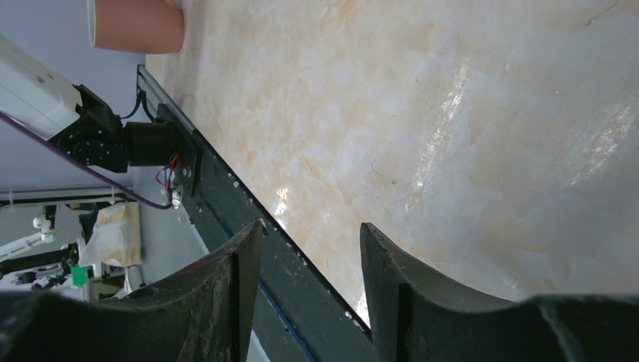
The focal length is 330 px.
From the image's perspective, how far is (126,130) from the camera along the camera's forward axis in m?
0.427

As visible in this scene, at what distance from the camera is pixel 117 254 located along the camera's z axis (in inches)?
27.56

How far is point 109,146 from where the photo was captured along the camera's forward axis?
39.5cm

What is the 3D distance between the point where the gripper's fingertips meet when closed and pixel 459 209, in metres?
0.071

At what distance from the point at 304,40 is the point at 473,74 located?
0.443ft

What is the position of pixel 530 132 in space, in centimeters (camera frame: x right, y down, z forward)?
(8.5, -2.0, 13.0)

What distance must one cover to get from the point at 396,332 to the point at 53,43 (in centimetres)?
75.8

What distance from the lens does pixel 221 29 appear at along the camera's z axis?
0.351 meters

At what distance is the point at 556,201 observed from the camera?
0.124 meters

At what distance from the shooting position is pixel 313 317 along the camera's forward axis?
249mm

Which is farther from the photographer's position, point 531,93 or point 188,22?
point 188,22

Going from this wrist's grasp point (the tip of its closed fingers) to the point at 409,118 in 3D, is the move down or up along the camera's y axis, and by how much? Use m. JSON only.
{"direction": "up", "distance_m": 0.055}

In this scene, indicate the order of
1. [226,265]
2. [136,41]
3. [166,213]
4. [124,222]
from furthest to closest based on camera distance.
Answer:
[124,222]
[166,213]
[136,41]
[226,265]

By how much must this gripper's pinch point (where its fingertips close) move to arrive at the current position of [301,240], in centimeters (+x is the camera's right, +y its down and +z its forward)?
(-1.0, 2.5, 11.0)

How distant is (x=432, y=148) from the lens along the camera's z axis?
16.4cm

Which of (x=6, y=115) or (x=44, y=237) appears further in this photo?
(x=44, y=237)

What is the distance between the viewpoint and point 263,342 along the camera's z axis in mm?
305

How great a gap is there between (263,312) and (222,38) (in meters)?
0.286

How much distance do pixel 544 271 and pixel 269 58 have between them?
24.6 cm

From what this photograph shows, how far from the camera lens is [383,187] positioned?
191 millimetres

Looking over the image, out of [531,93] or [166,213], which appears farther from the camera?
[166,213]

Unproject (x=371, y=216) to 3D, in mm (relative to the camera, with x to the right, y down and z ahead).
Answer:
(31, 20, 200)

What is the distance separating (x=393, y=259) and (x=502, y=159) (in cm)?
7.6

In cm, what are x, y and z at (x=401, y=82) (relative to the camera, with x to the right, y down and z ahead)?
(4.4, -5.5, 17.7)

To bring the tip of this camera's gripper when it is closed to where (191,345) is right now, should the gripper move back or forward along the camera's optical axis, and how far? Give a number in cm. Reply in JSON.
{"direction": "back", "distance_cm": 8.6}

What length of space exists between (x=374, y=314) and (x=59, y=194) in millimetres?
820

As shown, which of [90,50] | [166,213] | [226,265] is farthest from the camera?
[90,50]
